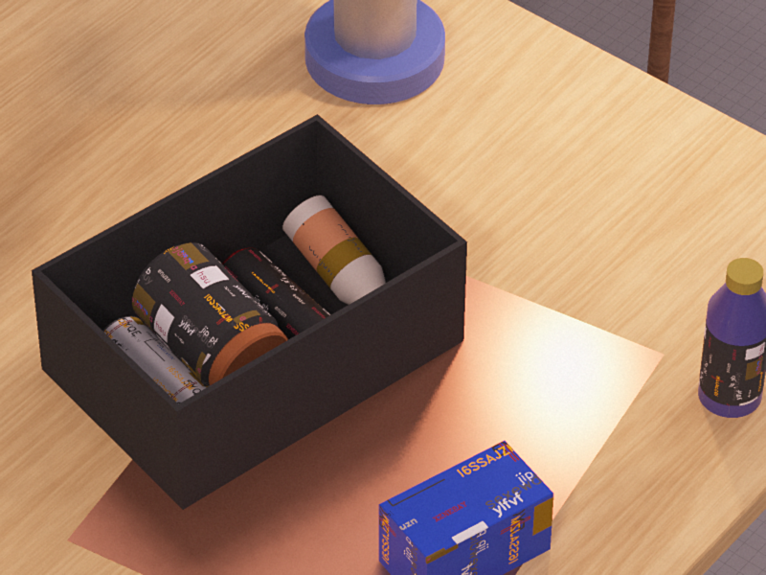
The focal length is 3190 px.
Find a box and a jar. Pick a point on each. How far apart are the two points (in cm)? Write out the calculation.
Box: pixel (468, 518), depth ≈ 249.7 cm
Jar: pixel (203, 312), depth ≈ 258.6 cm
Gap in the image plane ≈ 26.7 cm
Depth gap = 258.6 - 249.7 = 8.9 cm
Straight-line distance = sqrt(gap in the image plane^2 + depth gap^2) = sqrt(26.7^2 + 8.9^2) = 28.1 cm
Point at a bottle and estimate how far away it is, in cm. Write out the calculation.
Pixel: (333, 249)
Opposite edges: (298, 206), (368, 293)
Span in the image = sqrt((368 - 298)^2 + (293 - 206)^2) = 112 px
Actual span ≈ 10.0 cm
Distance from the camera = focal length * actual span / span in the image = 3190 * 10.0 / 112 = 284.8 cm
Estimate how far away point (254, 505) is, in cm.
259.9
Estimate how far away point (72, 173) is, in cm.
286.9
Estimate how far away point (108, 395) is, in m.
2.608
